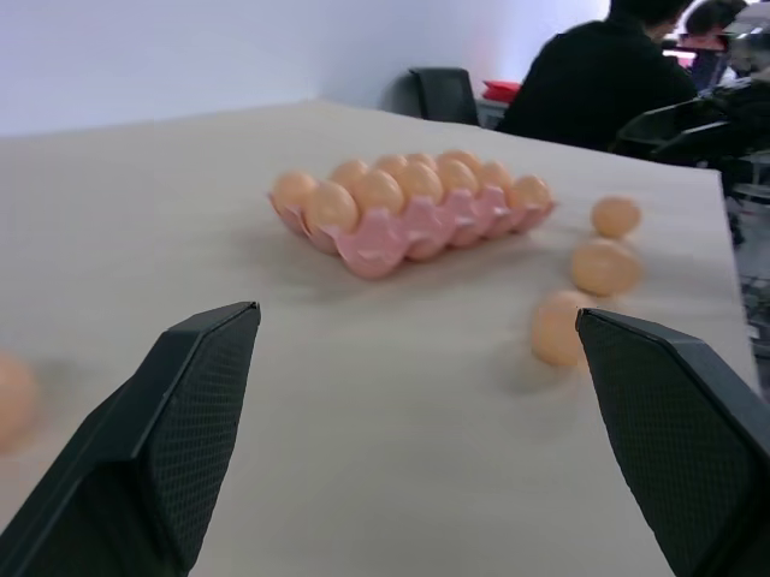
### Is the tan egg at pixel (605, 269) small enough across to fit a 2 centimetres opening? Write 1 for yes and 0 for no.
0

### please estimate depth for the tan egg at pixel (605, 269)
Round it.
roughly 31 centimetres

